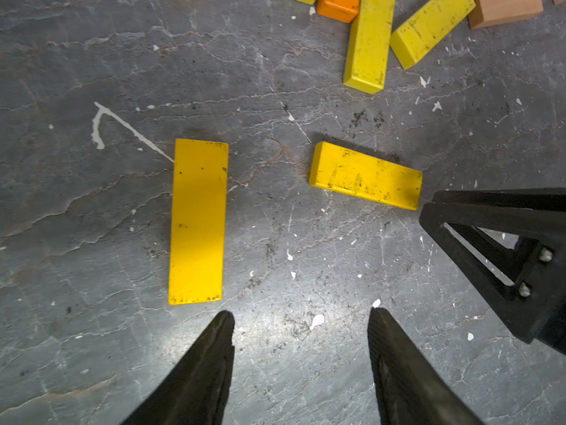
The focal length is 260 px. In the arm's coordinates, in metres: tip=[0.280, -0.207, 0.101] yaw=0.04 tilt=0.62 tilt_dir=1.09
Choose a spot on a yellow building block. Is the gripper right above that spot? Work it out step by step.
Yellow building block: pixel (440, 14)
Spot straight below the gripper: (258, 269)
Error right in the picture ≈ 0.147 m
Error up in the picture ≈ 0.188 m
Picture right, in the arm's axes = (cos(yaw), sin(yaw)) = (cos(0.04), sin(0.04)) = (0.999, 0.040)
Picture up, in the arm's axes = (-sin(yaw), cos(yaw)) = (-0.040, 0.999)
Move = error right · picture right + error up · picture up = 0.147 · (0.999, 0.040) + 0.188 · (-0.040, 0.999) = (0.139, 0.194) m
Target = tip + move = (0.280, -0.207) + (0.139, 0.194) = (0.419, -0.013) m
Length of the move = √(0.139² + 0.194²) = 0.239 m
Lined up (within 0.02 m)? 0.239 ≥ 0.02, so no
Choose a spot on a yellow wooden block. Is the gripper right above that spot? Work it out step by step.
Yellow wooden block: pixel (366, 66)
Spot straight below the gripper: (258, 269)
Error right in the picture ≈ 0.076 m
Error up in the picture ≈ 0.137 m
Picture right, in the arm's axes = (cos(yaw), sin(yaw)) = (cos(0.04), sin(0.04)) = (0.999, 0.040)
Picture up, in the arm's axes = (-sin(yaw), cos(yaw)) = (-0.040, 0.999)
Move = error right · picture right + error up · picture up = 0.076 · (0.999, 0.040) + 0.137 · (-0.040, 0.999) = (0.070, 0.140) m
Target = tip + move = (0.280, -0.207) + (0.070, 0.140) = (0.350, -0.067) m
Length of the move = √(0.070² + 0.140²) = 0.157 m
Lined up (within 0.02 m)? 0.157 ≥ 0.02, so no
